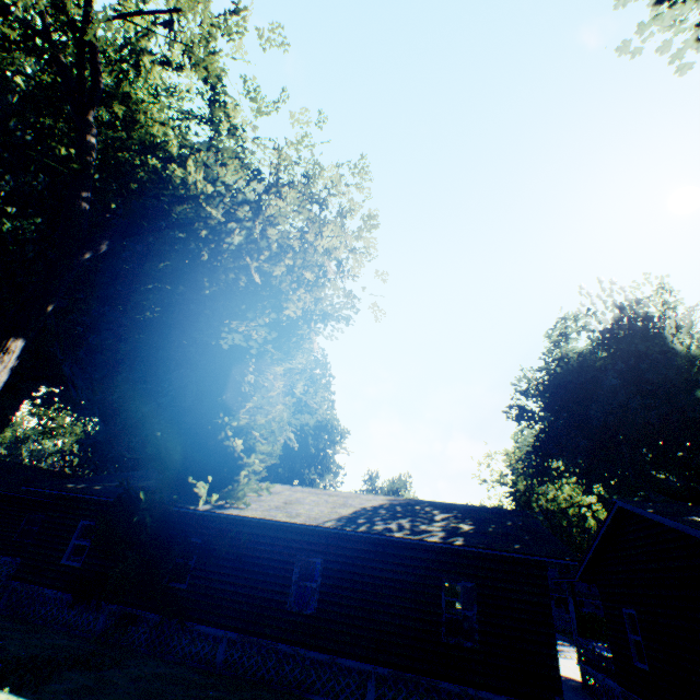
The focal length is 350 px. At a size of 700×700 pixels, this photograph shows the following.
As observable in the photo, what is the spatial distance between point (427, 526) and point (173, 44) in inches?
677

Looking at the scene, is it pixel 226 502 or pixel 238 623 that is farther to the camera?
pixel 226 502

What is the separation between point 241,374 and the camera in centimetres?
1555

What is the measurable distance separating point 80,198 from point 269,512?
11.5 metres

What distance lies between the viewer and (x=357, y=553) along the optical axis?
1210 cm

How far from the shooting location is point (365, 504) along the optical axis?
1527 cm

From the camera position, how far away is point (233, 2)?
1018cm

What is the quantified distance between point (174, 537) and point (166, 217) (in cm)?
1194

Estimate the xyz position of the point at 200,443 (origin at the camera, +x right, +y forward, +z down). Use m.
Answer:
(-6.72, 15.76, 4.21)

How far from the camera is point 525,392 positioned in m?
39.6

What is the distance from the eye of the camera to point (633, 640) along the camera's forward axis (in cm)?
1235

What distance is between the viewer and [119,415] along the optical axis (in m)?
14.2

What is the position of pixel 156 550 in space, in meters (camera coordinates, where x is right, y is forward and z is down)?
(-6.92, 12.55, 7.19)

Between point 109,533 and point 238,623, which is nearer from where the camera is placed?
point 238,623

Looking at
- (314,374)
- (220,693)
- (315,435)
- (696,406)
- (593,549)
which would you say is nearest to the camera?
(220,693)

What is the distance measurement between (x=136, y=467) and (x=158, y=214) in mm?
22545

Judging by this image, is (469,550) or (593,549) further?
(593,549)

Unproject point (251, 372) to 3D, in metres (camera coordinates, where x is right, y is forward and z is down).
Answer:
(-4.45, 15.73, 1.01)

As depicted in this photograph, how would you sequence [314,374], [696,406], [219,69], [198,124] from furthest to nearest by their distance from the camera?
1. [314,374]
2. [696,406]
3. [198,124]
4. [219,69]

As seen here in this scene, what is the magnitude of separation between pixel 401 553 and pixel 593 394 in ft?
73.0

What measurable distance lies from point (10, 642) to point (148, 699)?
6.07 metres

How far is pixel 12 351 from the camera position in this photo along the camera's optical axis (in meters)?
7.21

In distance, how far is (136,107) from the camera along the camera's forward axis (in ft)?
43.5
